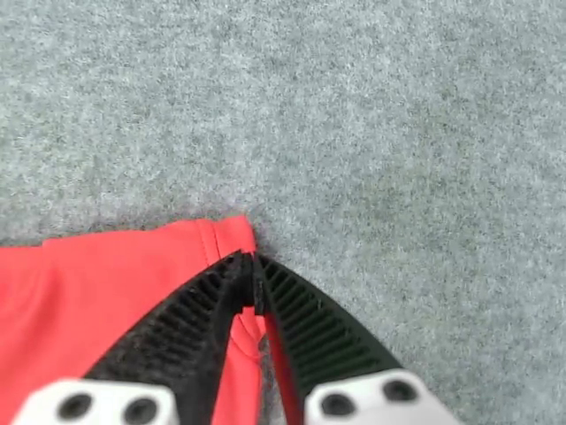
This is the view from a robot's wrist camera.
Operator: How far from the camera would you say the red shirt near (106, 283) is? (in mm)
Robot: 185
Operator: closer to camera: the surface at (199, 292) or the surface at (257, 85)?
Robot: surface at (199, 292)
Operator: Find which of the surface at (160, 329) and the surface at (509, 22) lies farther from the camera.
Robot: surface at (509, 22)
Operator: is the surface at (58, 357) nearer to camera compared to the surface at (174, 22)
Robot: Yes.
